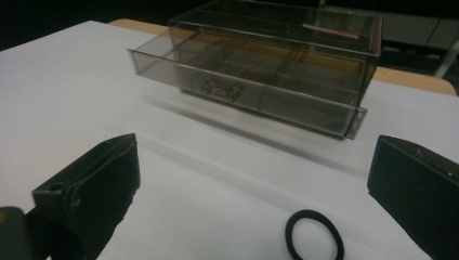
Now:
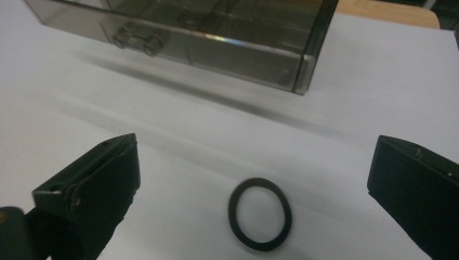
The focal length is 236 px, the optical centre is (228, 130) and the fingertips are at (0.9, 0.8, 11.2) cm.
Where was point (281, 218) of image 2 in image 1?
[334, 248]
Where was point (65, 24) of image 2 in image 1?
[155, 75]
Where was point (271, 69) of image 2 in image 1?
[328, 117]
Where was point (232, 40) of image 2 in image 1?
[299, 93]
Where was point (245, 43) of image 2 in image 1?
[309, 96]
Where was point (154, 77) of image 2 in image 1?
[210, 120]
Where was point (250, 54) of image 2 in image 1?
[313, 105]
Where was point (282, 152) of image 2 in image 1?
[328, 190]
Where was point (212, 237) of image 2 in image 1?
out of view
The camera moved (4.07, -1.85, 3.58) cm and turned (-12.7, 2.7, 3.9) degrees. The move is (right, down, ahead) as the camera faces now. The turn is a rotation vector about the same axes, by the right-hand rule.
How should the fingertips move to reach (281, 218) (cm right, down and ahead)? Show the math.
In image 1: (334, 248)
Lens distortion: small
Corrected for the turn = (334, 248) rotated by (12.7, -2.7, -3.9) degrees = (319, 181)
Shift in x = 319 - 281 = 38 px
Pixels from centre = 319 - 228 = 91 px
Depth = (focal length × move right - pixels from centre × move ahead) / shift = (236 × 4.07 - 91 × 3.58) / 38 = (960.52 - 325.78) / 38 = 634.74 / 38 = 16.7 cm
Right of the camera = (x - centre x) × depth / focal length = (281 - 228) × 16.7 / 236 = 3.8 cm
Down from the camera = (y - centre y) × depth / focal length = (218 - 130) × 16.7 / 236 = 6.2 cm
Offset = (right, down, depth) - fingertips = (3.8, 6.2, 16.7) - (0.9, 0.8, 11.2) = (2.9, 5.4, 5.5) cm
Between the fingers? no
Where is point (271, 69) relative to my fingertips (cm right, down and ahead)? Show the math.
In image 1: (328, 117)
Lens distortion: small
Corrected for the turn = (328, 117) rotated by (12.7, -2.7, -3.9) degrees = (316, 57)
Shift in x = 316 - 271 = 45 px
Pixels from centre = 316 - 228 = 88 px
Depth = (focal length × move right - pixels from centre × move ahead) / shift = (236 × 4.07 - 88 × 3.58) / 45 = (960.52 - 315.04) / 45 = 645.48 / 45 = 14.3 cm
Right of the camera = (x - centre x) × depth / focal length = (271 - 228) × 14.3 / 236 = 2.6 cm
Down from the camera = (y - centre y) × depth / focal length = (69 - 130) × 14.3 / 236 = -3.7 cm
Offset = (right, down, depth) - fingertips = (2.6, -3.7, 14.3) - (0.9, 0.8, 11.2) = (1.7, -4.5, 3.1) cm
Between the fingers? no
